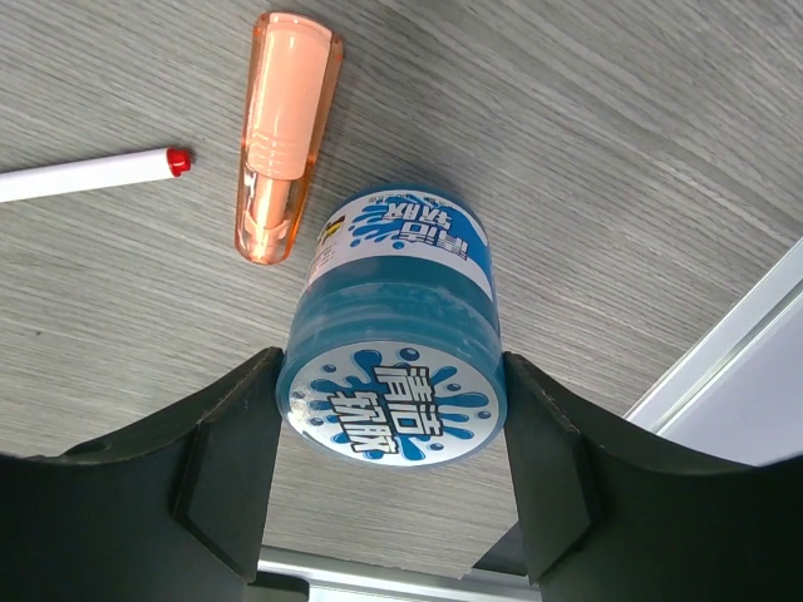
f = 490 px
How far ahead along the tool axis is the red-capped white pen @ (159, 163) from the TCP, in centimetres? Answer: about 5.7 cm
side-to-side offset of the red-capped white pen @ (159, 163) from fingertips
[centimetres] Answer: left: 7.9 cm
Measure the gap from the fingertips to the blue-lidded pot @ (392, 379). [centimetres] Answer: about 2.6 cm
